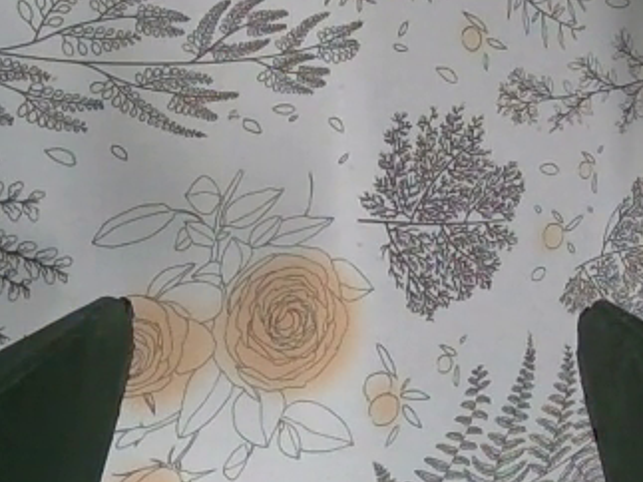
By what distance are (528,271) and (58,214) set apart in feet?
0.482

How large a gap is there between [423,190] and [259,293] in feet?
0.191

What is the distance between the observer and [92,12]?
0.181m

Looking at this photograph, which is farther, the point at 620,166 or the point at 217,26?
the point at 620,166

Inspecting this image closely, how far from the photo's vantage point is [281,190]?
208 mm

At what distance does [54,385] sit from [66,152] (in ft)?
0.267

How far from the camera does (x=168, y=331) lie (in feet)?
0.654

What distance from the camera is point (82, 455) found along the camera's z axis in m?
0.127

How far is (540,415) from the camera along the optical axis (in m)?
0.263

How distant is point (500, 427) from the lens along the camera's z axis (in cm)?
25.5

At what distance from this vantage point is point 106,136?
0.610 ft

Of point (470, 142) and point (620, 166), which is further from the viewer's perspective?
point (620, 166)

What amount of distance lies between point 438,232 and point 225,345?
0.073 m

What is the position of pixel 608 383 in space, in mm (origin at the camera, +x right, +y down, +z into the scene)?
(49, 24, 130)

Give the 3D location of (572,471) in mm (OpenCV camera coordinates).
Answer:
(90, 82, 274)

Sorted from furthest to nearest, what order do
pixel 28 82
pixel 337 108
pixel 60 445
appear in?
pixel 337 108 → pixel 28 82 → pixel 60 445

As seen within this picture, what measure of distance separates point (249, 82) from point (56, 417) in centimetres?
10.9

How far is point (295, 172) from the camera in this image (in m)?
0.209

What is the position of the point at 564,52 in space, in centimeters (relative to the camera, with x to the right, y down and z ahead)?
(8.0, -6.1, 24.7)

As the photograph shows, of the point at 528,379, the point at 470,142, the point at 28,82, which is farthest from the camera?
the point at 528,379

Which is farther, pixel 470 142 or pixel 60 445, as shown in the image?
pixel 470 142

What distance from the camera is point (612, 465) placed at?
5.03 inches
